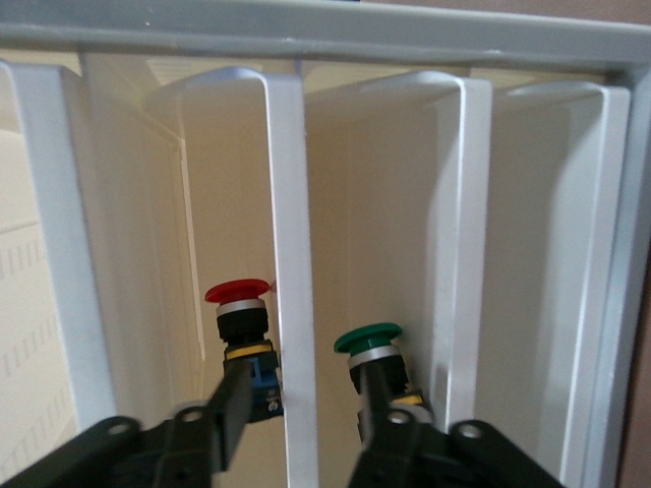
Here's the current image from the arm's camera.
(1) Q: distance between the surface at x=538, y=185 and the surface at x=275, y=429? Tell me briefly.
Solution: Close to 19.2 cm.
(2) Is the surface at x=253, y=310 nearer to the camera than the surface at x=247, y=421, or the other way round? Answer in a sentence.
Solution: The surface at x=247, y=421 is the nearer one.
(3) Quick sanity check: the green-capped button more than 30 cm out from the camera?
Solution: nope
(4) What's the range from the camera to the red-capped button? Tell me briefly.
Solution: 19.8 cm.
